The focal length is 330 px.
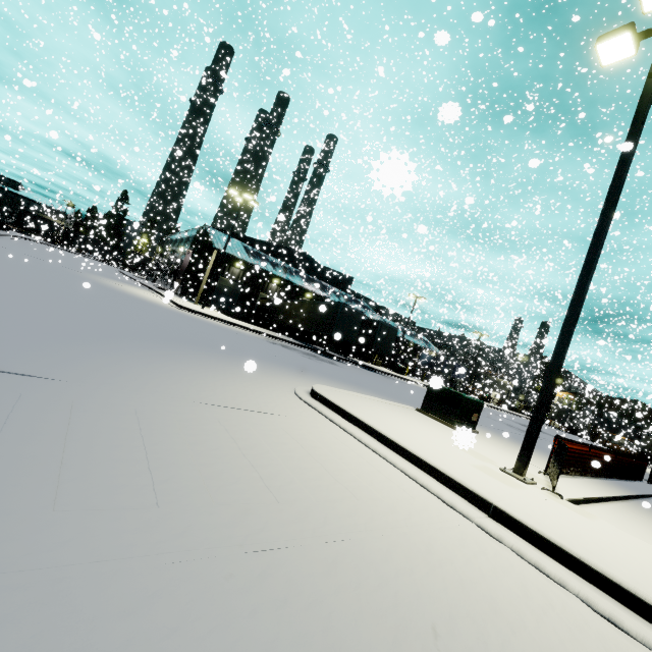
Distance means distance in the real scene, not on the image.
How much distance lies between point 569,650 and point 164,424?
163 inches

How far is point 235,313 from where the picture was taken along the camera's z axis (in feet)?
123

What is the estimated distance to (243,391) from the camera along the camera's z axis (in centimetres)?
650

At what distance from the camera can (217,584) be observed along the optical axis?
193 cm

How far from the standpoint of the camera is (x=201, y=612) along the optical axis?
1.72m

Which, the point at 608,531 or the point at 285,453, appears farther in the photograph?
the point at 608,531

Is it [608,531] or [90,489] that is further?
[608,531]

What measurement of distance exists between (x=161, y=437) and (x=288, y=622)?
2.24 m

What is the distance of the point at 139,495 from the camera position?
2.44 meters

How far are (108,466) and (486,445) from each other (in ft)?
30.2

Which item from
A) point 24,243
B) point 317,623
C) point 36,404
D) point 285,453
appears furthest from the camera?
point 24,243

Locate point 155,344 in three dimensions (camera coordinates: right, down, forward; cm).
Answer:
(-413, 46, 790)

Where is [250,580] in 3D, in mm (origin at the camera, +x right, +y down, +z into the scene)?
(-477, 1597, 2049)

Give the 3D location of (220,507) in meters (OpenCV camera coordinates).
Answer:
(-0.85, 1.47, 2.63)

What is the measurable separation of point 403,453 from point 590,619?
291cm

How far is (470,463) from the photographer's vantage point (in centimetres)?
626

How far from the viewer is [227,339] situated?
14211 millimetres

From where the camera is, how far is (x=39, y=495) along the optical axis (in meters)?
2.10

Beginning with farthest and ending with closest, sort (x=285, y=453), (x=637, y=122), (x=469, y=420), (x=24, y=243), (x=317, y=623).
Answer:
(x=24, y=243) → (x=469, y=420) → (x=637, y=122) → (x=285, y=453) → (x=317, y=623)

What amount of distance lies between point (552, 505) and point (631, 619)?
2415mm

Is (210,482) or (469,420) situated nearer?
(210,482)

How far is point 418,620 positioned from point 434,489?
262 centimetres

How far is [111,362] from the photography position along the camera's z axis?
534 centimetres
